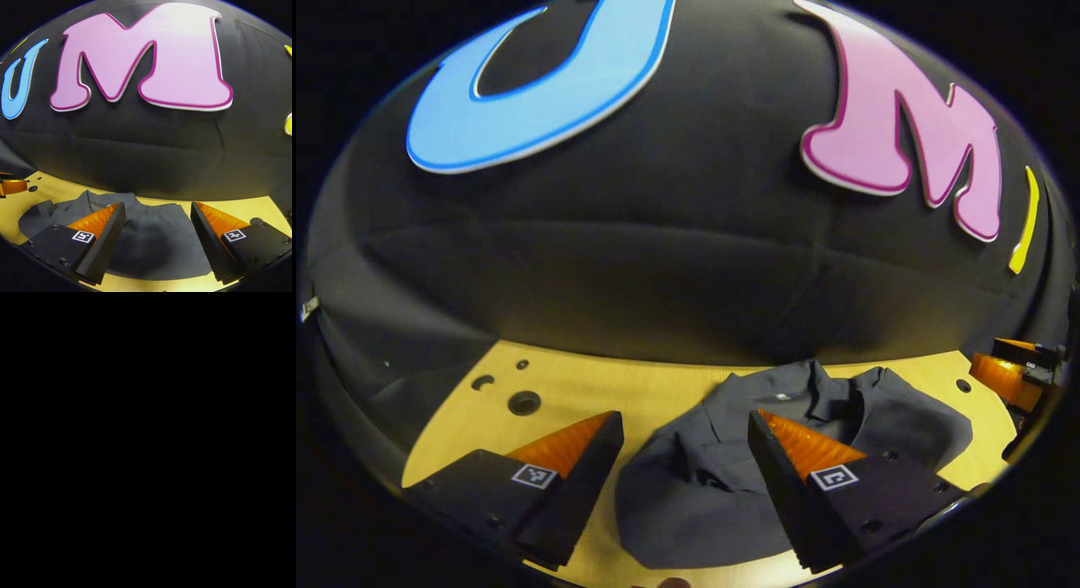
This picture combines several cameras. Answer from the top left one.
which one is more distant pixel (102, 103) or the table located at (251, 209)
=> Looks like the table located at (251, 209).
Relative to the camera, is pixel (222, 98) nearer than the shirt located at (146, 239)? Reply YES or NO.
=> YES.
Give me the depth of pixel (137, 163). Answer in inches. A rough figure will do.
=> Close to 12 inches.
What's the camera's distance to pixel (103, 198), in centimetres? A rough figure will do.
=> 38 centimetres or so.
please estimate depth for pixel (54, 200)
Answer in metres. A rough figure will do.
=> Depth: 0.36 metres.
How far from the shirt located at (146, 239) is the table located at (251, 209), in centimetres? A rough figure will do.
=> Around 37 centimetres, point to point.
